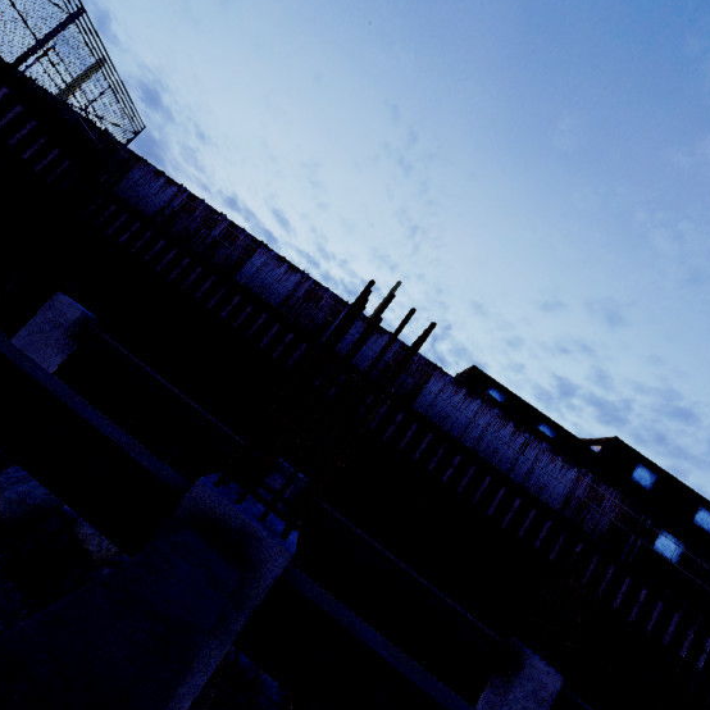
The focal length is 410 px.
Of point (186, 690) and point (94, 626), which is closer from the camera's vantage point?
point (94, 626)

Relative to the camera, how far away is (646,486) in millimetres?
17376

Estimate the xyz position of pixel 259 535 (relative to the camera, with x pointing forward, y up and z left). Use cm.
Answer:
(200, -89, 47)

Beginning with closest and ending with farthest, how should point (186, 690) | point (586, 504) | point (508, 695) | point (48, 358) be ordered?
point (186, 690)
point (508, 695)
point (48, 358)
point (586, 504)

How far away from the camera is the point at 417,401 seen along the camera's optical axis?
1465cm

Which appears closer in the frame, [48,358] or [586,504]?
[48,358]

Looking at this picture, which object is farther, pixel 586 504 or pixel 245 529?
pixel 586 504

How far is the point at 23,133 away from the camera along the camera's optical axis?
1002cm

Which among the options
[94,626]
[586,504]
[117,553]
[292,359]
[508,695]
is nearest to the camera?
[94,626]

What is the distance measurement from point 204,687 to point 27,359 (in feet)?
24.9

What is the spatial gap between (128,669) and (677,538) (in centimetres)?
1859

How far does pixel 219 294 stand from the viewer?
40.2 feet

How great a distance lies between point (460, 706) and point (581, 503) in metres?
14.5

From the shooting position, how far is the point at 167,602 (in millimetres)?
1163

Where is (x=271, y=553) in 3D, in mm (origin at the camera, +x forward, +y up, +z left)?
(1991, -967, 414)

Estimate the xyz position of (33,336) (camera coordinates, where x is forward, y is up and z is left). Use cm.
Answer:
(691, 33, 564)

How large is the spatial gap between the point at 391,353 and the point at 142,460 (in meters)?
13.0

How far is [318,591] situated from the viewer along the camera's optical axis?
7.51 ft

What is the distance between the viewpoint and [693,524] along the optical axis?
17.2m

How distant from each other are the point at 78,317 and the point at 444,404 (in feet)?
37.2

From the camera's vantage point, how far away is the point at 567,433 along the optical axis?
2009 cm

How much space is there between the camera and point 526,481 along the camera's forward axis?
14.4 meters

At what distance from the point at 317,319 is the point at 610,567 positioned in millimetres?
11465
